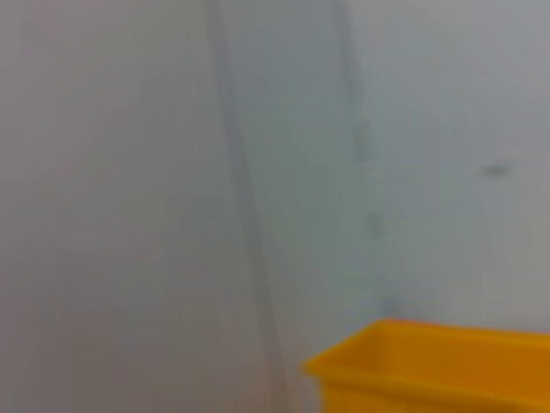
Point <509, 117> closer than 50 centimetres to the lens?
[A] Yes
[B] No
[B]

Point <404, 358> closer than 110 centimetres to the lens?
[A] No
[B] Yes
[B]

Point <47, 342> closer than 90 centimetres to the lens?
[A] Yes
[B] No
[A]

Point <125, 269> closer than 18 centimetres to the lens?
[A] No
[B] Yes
[A]

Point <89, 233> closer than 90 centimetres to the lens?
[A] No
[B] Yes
[B]

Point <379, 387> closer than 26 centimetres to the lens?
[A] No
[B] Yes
[A]

